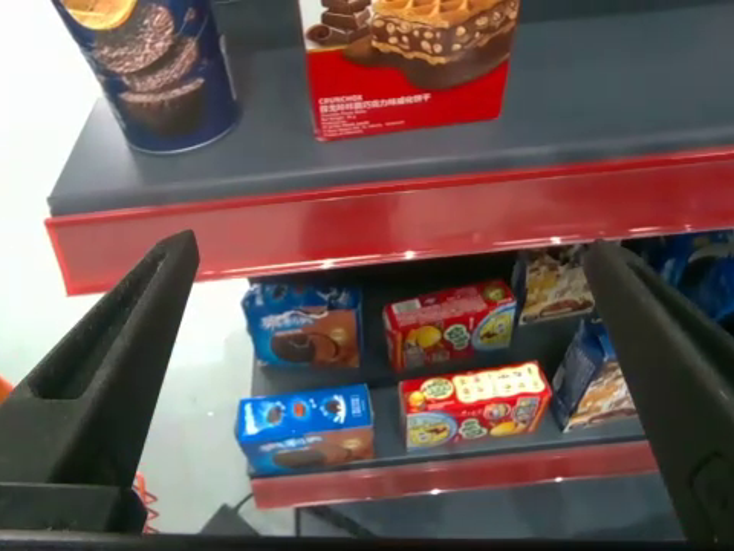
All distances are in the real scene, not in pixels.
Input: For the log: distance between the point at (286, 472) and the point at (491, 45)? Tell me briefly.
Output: Just about 18.4 inches.
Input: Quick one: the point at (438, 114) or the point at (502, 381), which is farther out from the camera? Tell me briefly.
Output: the point at (502, 381)
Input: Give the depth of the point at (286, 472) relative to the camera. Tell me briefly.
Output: Roughly 21.3 inches.
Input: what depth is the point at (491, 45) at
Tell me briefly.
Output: 9.3 inches from the camera.
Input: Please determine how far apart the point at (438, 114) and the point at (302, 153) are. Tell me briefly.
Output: Around 2.9 inches, point to point.
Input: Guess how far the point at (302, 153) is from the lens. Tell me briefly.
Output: Depth: 10.1 inches.
